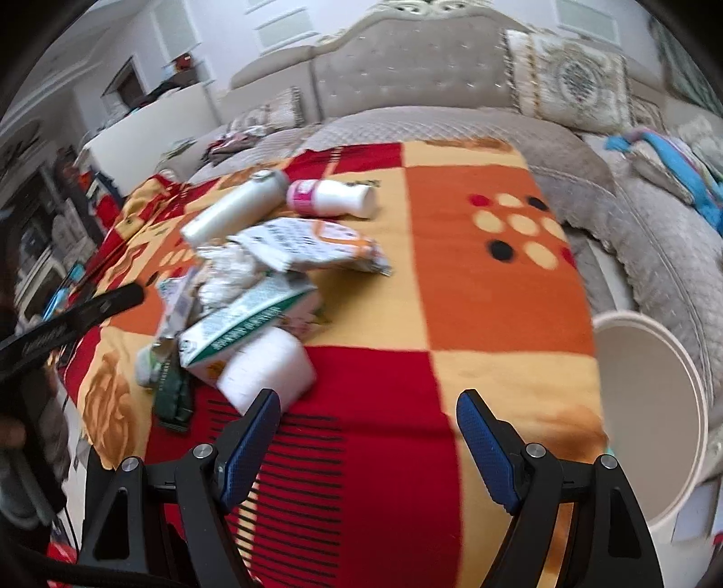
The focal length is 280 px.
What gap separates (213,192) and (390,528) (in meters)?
0.72

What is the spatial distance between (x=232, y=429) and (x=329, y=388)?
0.11m

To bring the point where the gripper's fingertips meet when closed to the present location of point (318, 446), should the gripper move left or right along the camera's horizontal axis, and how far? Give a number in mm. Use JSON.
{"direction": "left", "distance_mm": 31}

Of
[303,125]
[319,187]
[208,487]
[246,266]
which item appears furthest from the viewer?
[303,125]

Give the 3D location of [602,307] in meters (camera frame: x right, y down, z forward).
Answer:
(0.799, -0.047, 0.681)

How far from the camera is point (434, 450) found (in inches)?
5.95

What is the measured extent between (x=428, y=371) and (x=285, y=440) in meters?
0.11

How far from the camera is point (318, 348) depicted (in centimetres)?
21.6

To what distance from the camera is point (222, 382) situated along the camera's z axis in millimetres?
159

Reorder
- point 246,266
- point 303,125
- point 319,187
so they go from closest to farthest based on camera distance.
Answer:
point 246,266 → point 319,187 → point 303,125

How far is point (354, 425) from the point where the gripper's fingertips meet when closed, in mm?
53

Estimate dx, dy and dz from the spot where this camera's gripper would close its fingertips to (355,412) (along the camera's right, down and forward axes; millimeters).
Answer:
(-6, 23, 48)

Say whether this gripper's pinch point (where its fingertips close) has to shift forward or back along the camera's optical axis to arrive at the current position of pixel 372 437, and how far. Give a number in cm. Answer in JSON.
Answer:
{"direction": "forward", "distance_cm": 3.6}

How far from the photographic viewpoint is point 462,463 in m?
0.14

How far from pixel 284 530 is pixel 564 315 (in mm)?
256

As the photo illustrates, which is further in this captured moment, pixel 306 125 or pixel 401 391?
pixel 306 125

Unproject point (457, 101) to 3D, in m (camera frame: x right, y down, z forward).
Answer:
(0.480, -1.120, 1.035)

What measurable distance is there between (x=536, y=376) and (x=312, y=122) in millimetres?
1857

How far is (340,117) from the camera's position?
1345 millimetres

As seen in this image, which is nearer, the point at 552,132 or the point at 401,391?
the point at 401,391

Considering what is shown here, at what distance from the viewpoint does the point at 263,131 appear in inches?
51.15

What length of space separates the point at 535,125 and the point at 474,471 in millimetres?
1264

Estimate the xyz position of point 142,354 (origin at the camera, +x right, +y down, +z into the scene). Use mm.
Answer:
(-241, 36, 232)

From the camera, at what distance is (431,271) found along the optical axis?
9.48 inches

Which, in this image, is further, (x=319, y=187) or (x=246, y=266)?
(x=319, y=187)

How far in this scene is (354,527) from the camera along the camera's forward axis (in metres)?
0.13

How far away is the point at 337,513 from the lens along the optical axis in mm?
139
